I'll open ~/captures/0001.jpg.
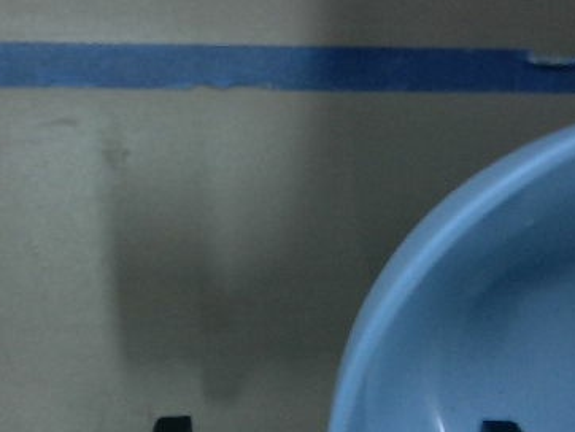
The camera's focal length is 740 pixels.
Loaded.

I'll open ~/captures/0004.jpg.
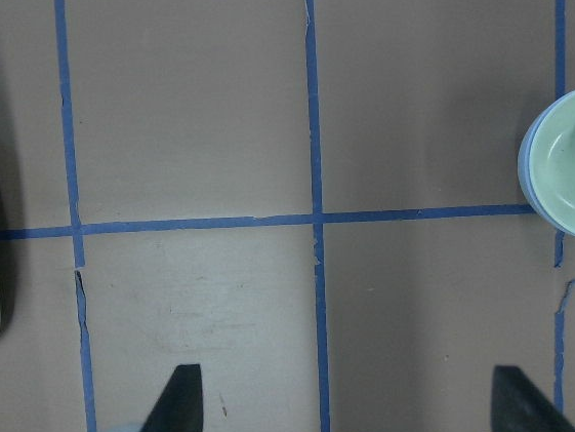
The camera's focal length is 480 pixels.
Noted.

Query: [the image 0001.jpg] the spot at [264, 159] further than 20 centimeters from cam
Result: No
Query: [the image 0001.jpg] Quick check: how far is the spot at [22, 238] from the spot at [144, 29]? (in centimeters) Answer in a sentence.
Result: The spot at [22, 238] and the spot at [144, 29] sit about 5.7 centimeters from each other.
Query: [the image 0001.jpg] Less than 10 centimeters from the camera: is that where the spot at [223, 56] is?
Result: No
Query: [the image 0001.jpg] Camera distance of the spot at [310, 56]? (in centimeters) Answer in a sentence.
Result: The camera is separated from the spot at [310, 56] by 16.7 centimeters.
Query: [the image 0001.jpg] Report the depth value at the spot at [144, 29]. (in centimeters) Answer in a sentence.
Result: The spot at [144, 29] is at a depth of 16.3 centimeters.
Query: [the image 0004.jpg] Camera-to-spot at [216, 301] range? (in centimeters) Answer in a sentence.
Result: The camera sees the spot at [216, 301] at a depth of 48.8 centimeters.
